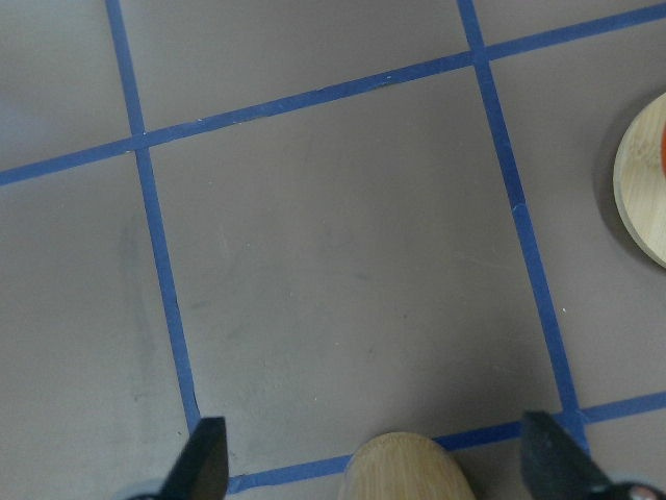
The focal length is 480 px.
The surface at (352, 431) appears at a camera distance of 31.2 centimeters.
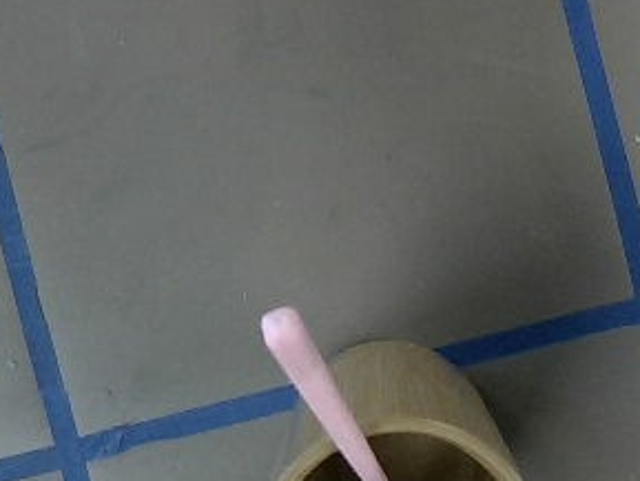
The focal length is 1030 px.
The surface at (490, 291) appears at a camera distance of 40.7 centimeters.
